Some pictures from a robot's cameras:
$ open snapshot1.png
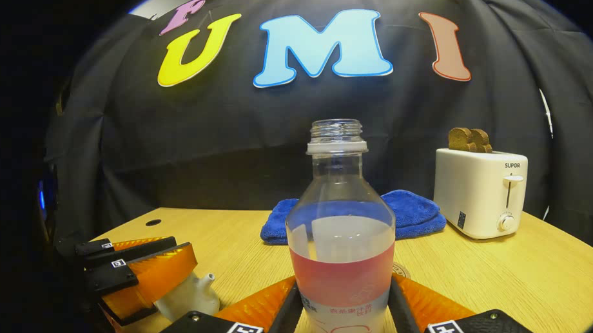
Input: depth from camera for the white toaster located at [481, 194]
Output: 20.6cm.
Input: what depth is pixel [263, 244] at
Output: 34.1cm.
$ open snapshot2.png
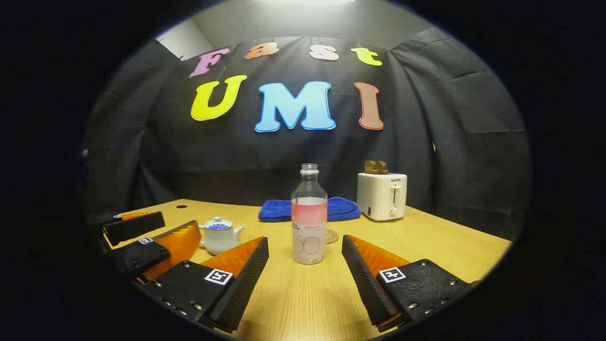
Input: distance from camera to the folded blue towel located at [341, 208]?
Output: 47.4cm.
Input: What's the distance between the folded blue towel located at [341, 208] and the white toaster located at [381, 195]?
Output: 14.5cm.
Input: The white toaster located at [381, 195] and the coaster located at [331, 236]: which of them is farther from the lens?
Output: The white toaster.
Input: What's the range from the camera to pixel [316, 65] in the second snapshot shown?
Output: 64.9cm.
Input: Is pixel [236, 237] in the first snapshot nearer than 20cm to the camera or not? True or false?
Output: False.
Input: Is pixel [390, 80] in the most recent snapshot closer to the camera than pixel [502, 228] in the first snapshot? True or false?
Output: False.
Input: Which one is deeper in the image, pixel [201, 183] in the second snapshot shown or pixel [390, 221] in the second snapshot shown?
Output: Pixel [201, 183] in the second snapshot shown.
